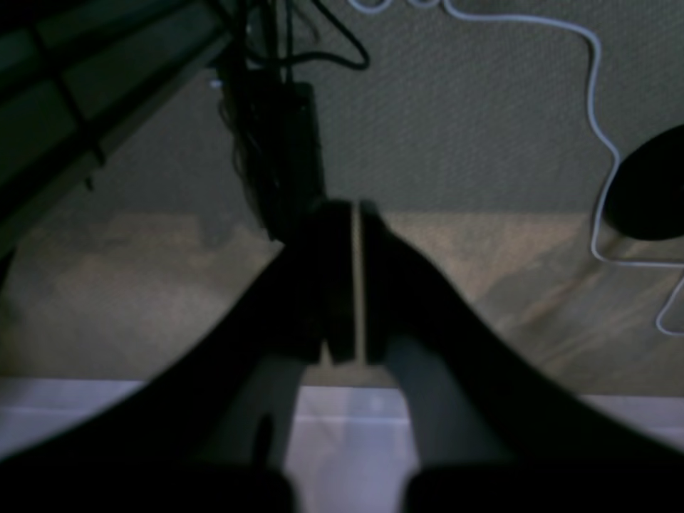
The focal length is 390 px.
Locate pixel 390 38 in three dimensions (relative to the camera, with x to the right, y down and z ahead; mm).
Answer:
(63, -279, 497)

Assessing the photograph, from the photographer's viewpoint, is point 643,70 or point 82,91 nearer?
point 82,91

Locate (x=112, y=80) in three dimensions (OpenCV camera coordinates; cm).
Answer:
(-10.9, -8.4, 18.8)

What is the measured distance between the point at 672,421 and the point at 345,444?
2.691 ft

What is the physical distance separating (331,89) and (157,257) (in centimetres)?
47.7

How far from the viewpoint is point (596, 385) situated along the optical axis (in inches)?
38.30

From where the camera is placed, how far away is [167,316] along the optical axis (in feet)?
2.888

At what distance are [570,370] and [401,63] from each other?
831 mm

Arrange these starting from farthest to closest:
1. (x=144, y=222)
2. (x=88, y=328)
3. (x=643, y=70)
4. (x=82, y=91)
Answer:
(x=88, y=328), (x=144, y=222), (x=643, y=70), (x=82, y=91)

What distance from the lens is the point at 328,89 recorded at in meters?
0.539

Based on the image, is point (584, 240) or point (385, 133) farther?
point (584, 240)

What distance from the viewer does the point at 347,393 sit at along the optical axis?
1.061m

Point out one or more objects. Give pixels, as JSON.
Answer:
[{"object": "white cord", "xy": [616, 156]}]

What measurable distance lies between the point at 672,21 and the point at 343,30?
1.351 ft

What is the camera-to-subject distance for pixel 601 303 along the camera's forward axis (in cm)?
78.7

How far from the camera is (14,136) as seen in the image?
5.42 inches

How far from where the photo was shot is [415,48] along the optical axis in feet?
1.649

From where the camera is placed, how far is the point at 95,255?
30.54 inches
